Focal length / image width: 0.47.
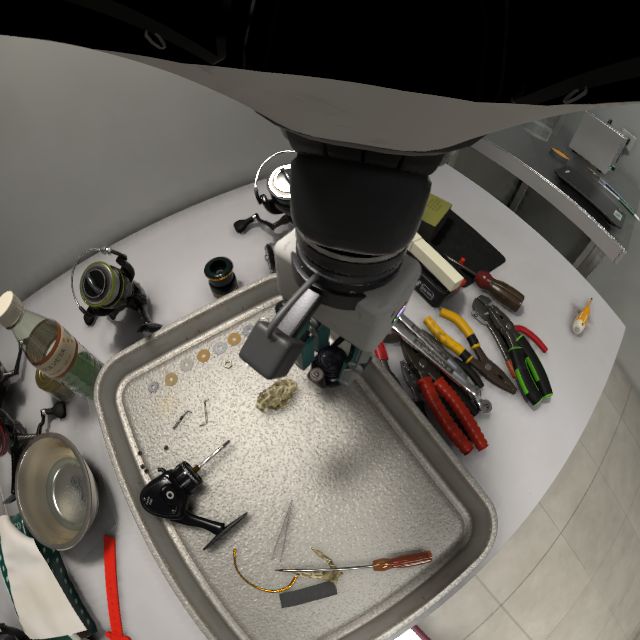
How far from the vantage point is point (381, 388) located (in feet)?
1.046

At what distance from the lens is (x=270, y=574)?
219mm

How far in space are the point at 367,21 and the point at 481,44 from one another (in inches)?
1.33

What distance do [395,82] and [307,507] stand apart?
0.322m

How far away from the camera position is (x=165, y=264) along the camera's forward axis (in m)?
0.427

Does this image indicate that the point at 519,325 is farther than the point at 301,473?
Yes

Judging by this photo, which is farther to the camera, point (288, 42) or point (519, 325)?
point (519, 325)

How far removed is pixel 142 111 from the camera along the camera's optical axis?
32.3 centimetres

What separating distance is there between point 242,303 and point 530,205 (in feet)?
5.889

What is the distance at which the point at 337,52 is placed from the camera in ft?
0.207

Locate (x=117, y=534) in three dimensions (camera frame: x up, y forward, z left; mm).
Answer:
(-237, 220, 224)

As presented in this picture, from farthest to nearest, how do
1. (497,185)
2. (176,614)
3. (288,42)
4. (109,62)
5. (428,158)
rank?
(497,185) > (109,62) > (176,614) > (428,158) > (288,42)

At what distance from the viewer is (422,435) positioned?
0.286m

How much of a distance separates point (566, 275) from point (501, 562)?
1.059 m

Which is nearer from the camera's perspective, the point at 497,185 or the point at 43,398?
the point at 43,398

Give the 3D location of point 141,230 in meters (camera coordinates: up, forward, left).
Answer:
(0.165, 0.473, 0.329)

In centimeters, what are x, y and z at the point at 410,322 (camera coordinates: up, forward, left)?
(-0.3, 35.4, -10.9)

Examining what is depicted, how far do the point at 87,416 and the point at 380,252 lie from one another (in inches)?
15.41

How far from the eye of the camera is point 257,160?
52.2 centimetres

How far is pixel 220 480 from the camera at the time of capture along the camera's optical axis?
0.884 feet

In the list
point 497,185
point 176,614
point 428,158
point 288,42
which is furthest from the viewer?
point 497,185

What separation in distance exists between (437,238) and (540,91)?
1.635 feet

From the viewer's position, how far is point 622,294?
1054 mm
